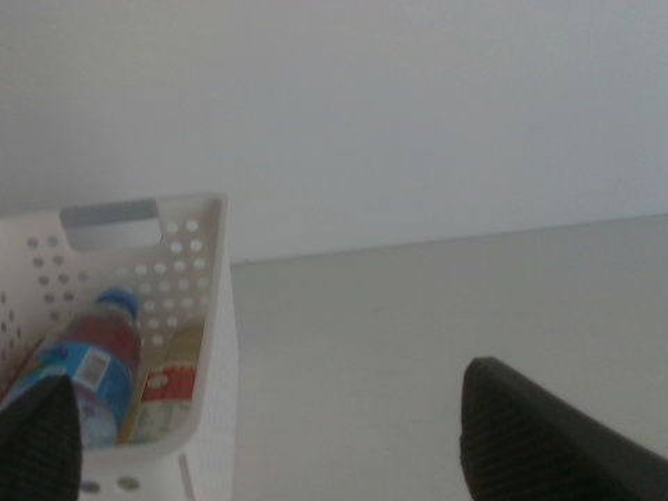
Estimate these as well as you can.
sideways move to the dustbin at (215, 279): 2.8 centimeters left
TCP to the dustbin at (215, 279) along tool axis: 23.9 centimeters
